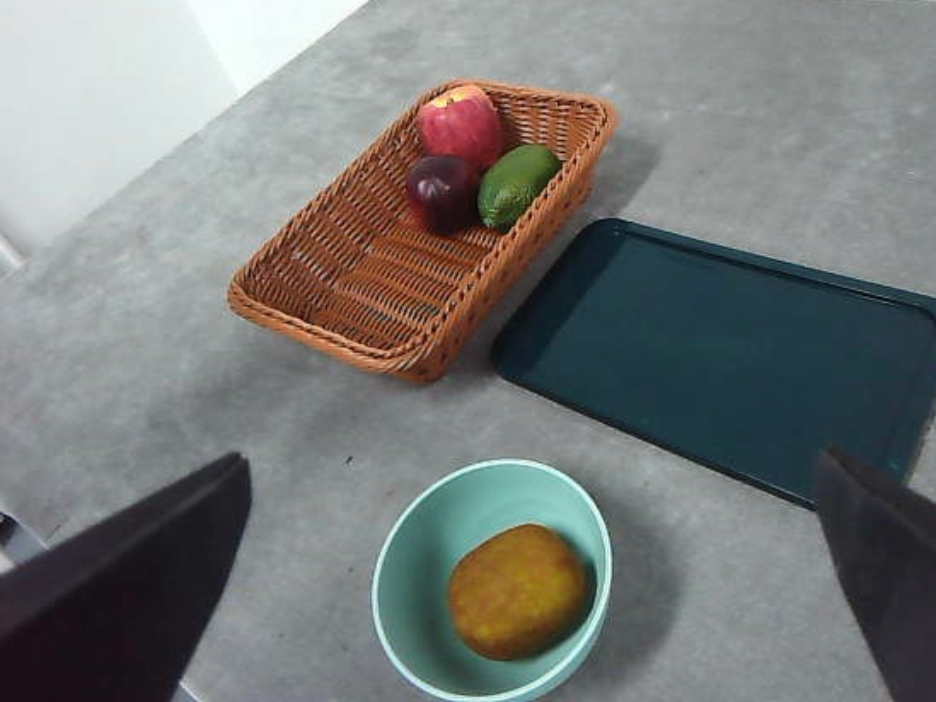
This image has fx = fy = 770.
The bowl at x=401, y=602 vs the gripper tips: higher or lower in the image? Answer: lower
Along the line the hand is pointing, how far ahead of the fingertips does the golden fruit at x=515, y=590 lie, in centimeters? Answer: 19.3 centimeters
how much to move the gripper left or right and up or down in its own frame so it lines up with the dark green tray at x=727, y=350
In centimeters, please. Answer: right: 12.5 centimeters / down: 14.2 centimeters
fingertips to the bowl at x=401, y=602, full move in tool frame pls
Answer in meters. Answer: left: 0.067 meters / down: 0.220 meters / forward: 0.207 meters
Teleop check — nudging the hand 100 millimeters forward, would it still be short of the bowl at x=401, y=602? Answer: yep
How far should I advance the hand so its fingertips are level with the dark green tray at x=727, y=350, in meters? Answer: 0.342 meters
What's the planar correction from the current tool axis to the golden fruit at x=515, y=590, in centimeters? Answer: left: 0.8 centimeters / down: 20.0 centimeters
